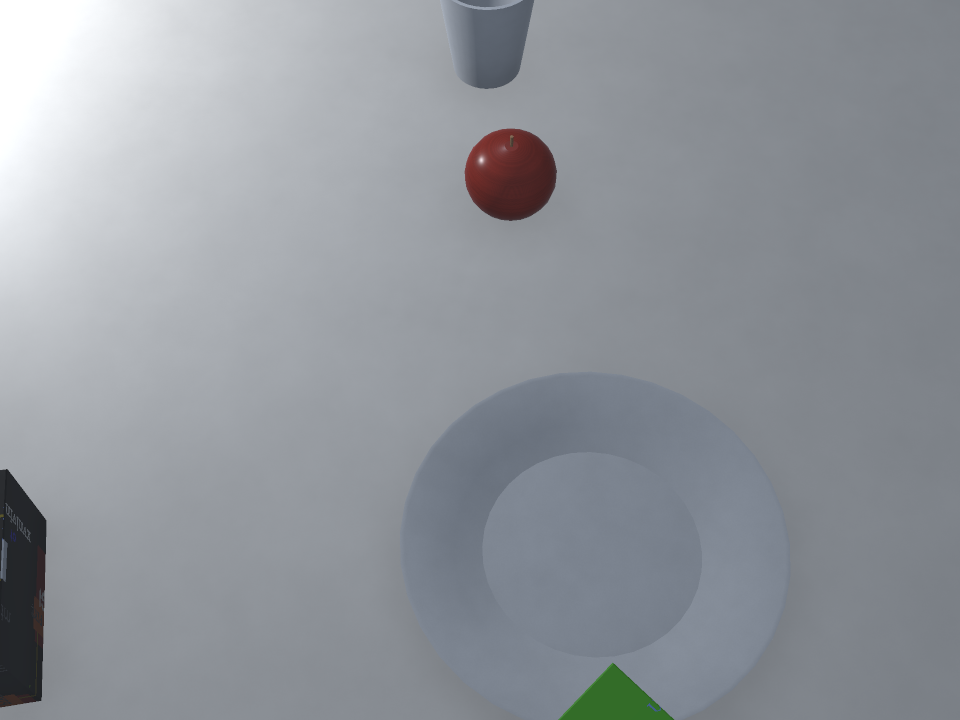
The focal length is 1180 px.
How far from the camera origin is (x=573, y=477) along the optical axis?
0.809 meters

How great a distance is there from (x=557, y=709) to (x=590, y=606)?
76 mm

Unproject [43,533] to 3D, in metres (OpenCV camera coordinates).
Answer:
(-0.290, 0.115, 0.785)

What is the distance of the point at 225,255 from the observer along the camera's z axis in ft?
3.001

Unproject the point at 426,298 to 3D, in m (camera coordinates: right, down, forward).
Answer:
(-0.040, -0.046, 0.893)

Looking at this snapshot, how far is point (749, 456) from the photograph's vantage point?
795 mm

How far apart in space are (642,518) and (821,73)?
0.456 metres

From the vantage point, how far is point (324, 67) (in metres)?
1.021

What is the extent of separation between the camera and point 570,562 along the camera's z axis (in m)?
0.776

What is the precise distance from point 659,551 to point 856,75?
48.3cm

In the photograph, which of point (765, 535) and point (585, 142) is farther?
point (585, 142)

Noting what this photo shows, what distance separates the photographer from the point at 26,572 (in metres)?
0.739

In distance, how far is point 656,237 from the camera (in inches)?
36.32

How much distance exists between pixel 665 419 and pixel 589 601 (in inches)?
5.51

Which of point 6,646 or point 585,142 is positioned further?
point 585,142

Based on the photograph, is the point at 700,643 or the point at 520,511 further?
the point at 520,511

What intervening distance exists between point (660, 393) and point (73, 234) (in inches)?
18.56

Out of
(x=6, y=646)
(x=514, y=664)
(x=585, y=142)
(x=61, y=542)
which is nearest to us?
(x=6, y=646)

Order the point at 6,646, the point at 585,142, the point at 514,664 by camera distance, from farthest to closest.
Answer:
the point at 585,142 > the point at 514,664 > the point at 6,646

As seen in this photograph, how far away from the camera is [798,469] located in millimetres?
816

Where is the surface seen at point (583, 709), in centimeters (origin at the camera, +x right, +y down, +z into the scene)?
(4.4, 15.0, 50.8)

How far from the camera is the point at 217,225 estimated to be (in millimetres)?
930

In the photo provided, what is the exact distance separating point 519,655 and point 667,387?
0.228 metres
